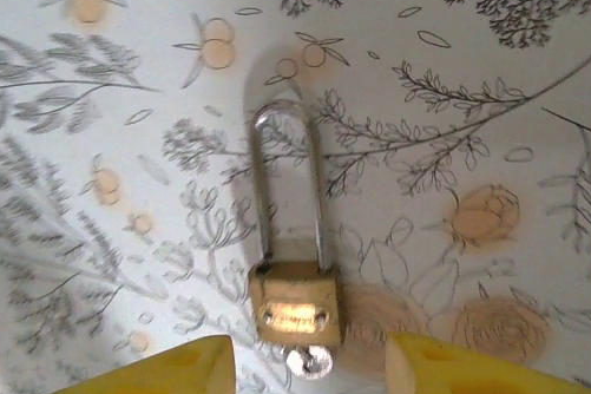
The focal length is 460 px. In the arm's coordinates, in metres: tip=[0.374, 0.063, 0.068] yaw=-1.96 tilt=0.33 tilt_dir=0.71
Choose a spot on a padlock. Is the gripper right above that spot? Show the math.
Padlock: at (296, 306)
Spot straight below the gripper: (360, 241)
Offset right in the image ≈ -0.018 m
Offset up in the image ≈ -0.019 m
Image right, in the arm's axes = (cos(yaw), sin(yaw)) = (cos(-1.96), sin(-1.96)) = (-0.379, -0.925)
Image up, in the arm's axes = (-sin(yaw), cos(yaw)) = (0.925, -0.379)
Move = offset right * image right + offset up * image up = -0.018 * (-0.379, -0.925) + (-0.019) * (0.925, -0.379) = (-0.011, 0.024) m
Target = tip + move = (0.374, 0.063) + (-0.011, 0.024) = (0.363, 0.087) m
Distance to move = sqrt((-0.011)^2 + 0.024^2) = 0.026 m
Lined up (within 0.02 m)? 0.026 >= 0.02, so no
